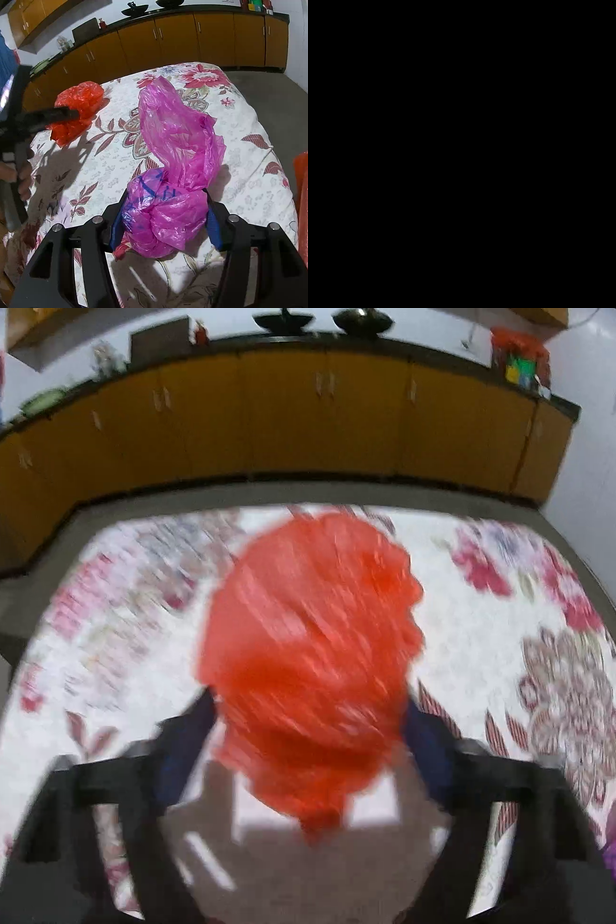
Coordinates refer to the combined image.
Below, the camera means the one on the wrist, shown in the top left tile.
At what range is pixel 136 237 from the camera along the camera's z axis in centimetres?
8.0

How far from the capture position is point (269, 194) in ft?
0.317

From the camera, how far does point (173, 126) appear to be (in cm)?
9.7

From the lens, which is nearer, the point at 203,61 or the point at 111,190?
the point at 111,190

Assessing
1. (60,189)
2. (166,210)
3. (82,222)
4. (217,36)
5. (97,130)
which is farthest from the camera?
(217,36)

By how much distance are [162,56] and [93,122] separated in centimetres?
138.7

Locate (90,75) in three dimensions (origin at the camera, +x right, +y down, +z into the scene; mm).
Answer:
(-771, -919, 1426)

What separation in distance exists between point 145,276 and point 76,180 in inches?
5.78

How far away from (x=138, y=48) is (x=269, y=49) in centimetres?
147.0

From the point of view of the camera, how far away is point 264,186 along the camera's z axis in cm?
10.3

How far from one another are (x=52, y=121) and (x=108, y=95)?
19.2cm

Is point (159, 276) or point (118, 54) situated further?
point (118, 54)

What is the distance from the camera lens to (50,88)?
1.458m

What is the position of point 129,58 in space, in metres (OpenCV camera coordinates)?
(-0.281, -0.995, 1.293)

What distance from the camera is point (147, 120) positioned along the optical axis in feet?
0.333

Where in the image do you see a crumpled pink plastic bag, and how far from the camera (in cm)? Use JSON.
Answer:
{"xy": [173, 151], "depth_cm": 9.8}

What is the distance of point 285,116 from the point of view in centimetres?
72.8

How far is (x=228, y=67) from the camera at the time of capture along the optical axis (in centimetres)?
127.8
